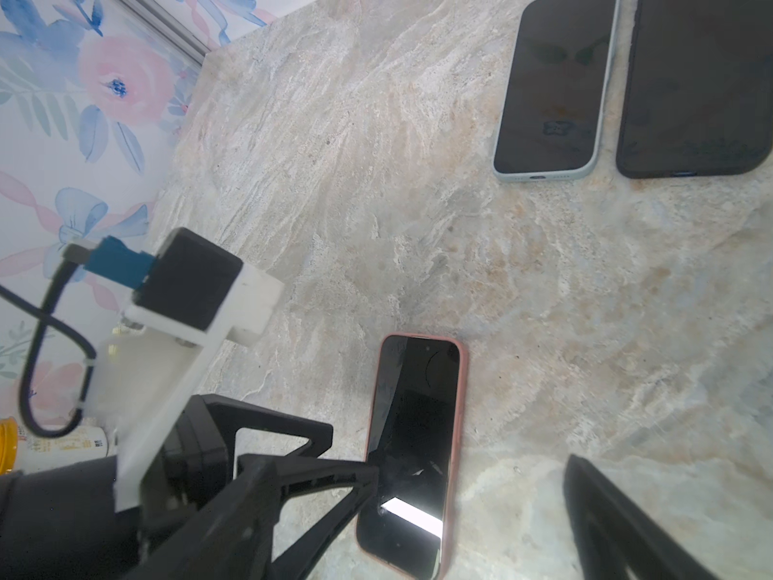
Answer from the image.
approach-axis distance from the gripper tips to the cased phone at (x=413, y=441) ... 10.4 cm
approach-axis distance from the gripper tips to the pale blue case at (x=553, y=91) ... 21.6 cm
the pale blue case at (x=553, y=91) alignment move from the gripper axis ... right 10.2 cm, then up 10.3 cm
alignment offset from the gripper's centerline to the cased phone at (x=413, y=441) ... left 0.4 cm, then down 11.1 cm
